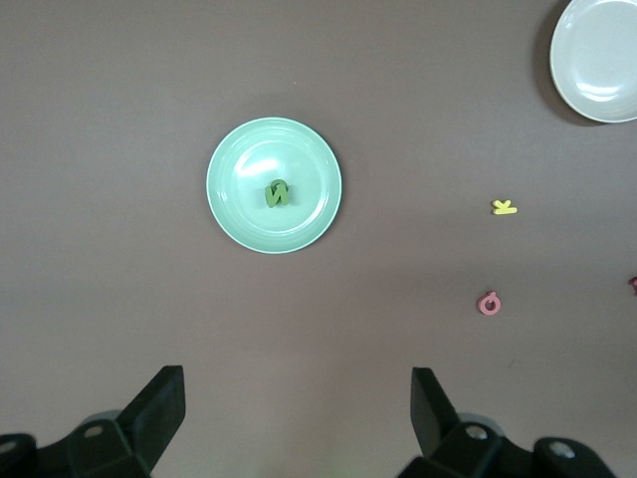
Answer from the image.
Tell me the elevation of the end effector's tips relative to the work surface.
0.449 m.

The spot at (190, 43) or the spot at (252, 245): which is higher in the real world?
The spot at (252, 245).

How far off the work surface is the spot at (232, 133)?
0.025 m.

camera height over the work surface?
0.602 m.

